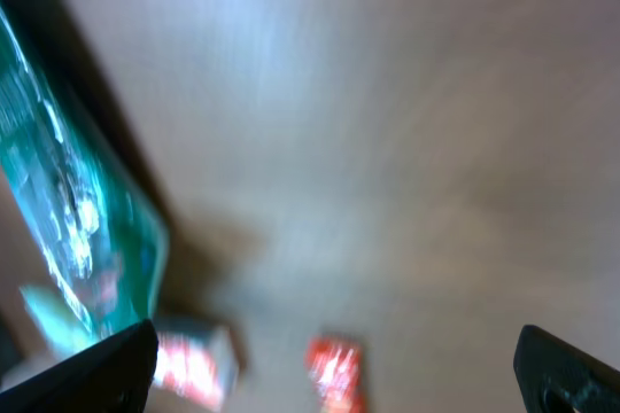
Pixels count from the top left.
Which should a helper touch first if told to work through the objects from right to left in this photo, the green packet at (93,219) or the red packet at (333,355)?
[A] the green packet [B] the red packet
-> [B] the red packet
With the picture turned half a revolution, where would the gripper lie relative to the green packet at (93,219), right or left?
[A] left [B] right
-> [A] left
